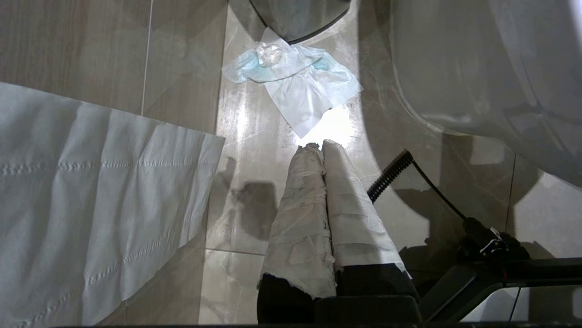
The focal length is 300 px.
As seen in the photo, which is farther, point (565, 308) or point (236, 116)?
point (236, 116)

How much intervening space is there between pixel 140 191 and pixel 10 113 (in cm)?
8.2

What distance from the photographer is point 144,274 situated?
0.597 feet

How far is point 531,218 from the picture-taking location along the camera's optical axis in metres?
0.573

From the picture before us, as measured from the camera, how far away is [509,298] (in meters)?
0.337

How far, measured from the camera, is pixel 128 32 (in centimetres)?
27.8

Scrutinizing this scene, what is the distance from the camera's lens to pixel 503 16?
0.238 metres

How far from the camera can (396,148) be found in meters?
0.581

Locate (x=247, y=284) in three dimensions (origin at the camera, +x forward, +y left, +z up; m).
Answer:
(0.584, 0.087, -0.229)

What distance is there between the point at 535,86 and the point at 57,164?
301mm

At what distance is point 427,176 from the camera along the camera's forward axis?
0.580 metres

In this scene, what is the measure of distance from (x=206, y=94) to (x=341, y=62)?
0.269 meters

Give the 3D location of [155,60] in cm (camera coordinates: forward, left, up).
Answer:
(33.0, 15.4, 12.4)

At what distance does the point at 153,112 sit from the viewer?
340 millimetres

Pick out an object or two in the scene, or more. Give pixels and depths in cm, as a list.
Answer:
- crumpled tissue (296,77): 57.3 cm

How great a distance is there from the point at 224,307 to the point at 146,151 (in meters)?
0.515

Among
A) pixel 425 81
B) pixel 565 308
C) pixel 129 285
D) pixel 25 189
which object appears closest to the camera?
pixel 25 189

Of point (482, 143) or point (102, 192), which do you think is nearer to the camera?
point (102, 192)
